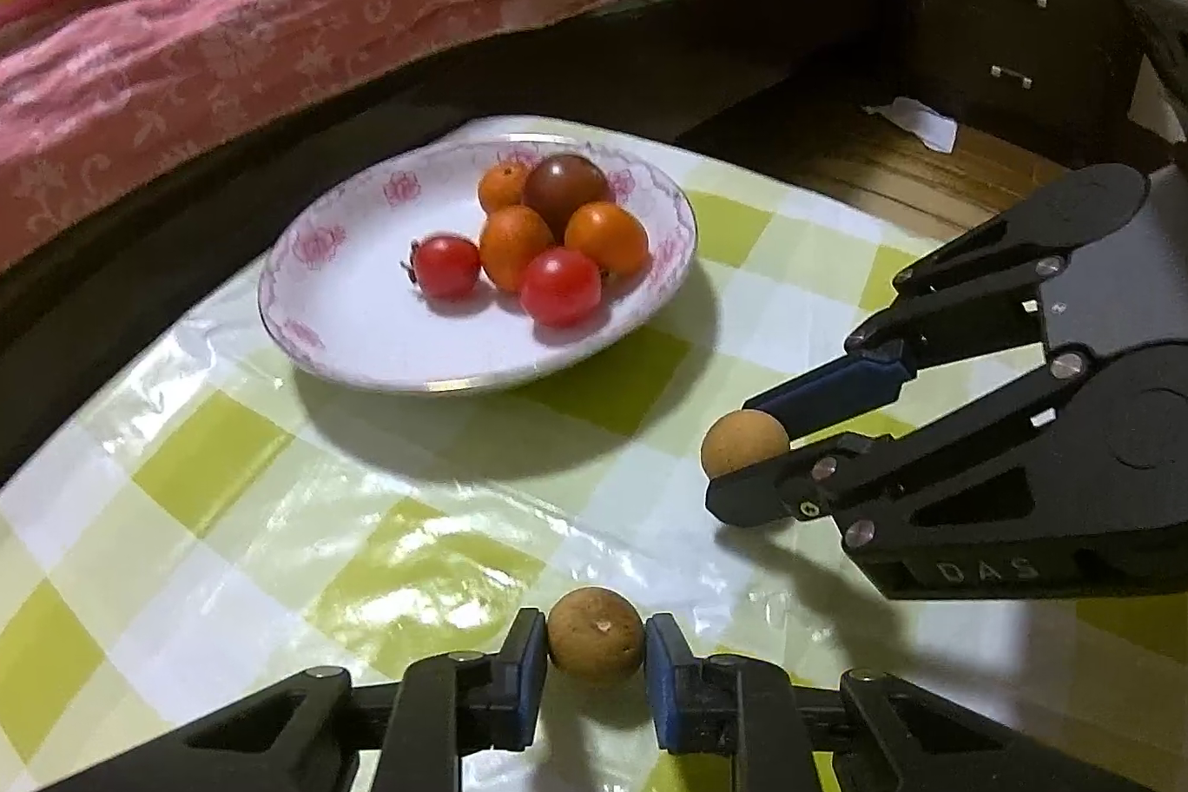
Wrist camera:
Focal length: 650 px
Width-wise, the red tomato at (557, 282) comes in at 1.1 inches.
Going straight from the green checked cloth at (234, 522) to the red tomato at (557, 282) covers 5.7 inches.
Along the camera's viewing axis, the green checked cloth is 8.0 inches out.
